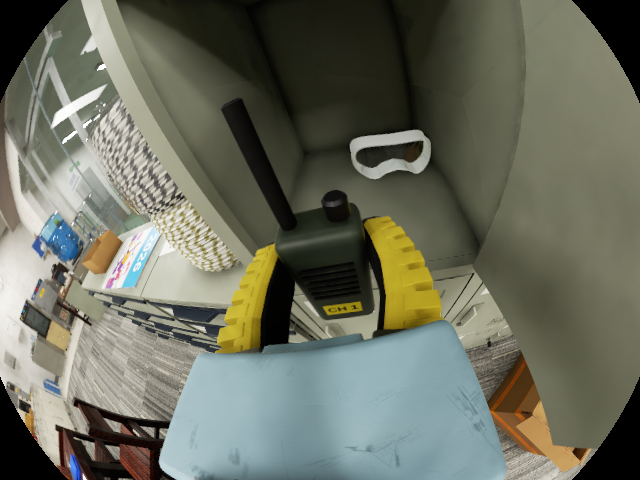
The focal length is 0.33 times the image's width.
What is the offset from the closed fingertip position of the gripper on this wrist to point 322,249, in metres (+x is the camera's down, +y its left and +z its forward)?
(-0.003, 0.003, -0.029)

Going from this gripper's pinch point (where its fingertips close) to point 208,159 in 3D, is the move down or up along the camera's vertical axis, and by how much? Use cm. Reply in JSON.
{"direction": "up", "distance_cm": 8.8}

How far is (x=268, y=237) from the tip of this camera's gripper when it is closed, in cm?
16.5

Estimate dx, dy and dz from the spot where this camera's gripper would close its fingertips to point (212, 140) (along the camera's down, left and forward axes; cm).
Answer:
(-11.2, 11.7, 4.2)

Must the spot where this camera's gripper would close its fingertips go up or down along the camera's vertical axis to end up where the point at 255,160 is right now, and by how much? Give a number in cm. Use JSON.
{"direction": "up", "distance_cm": 4.3}

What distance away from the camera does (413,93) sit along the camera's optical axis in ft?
1.125

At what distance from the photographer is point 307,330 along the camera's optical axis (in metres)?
0.490

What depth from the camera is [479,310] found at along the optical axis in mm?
340

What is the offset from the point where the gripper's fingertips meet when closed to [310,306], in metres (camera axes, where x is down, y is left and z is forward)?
(0.096, 0.020, 0.178)

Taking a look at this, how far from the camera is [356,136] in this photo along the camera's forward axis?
46.5 centimetres

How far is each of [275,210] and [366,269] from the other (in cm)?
6.6

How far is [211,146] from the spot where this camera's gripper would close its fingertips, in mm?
161

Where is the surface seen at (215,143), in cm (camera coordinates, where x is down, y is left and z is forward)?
(-10.2, 11.1, 18.7)

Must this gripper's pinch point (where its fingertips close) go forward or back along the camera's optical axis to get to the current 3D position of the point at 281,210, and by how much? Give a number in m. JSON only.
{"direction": "back", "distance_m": 0.033}

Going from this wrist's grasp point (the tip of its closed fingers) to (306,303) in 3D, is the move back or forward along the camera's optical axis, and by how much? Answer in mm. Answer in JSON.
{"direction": "forward", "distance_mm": 169}

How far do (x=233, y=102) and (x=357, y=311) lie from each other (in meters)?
0.168

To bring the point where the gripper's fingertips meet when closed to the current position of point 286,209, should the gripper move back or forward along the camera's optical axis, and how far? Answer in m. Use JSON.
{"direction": "back", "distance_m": 0.032}

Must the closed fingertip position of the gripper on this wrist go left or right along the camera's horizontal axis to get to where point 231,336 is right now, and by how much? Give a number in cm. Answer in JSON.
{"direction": "left", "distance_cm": 4.0}

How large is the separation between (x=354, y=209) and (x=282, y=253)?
4.8cm

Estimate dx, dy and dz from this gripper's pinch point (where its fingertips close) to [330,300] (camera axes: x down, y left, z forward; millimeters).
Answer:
(38, -3, 13)
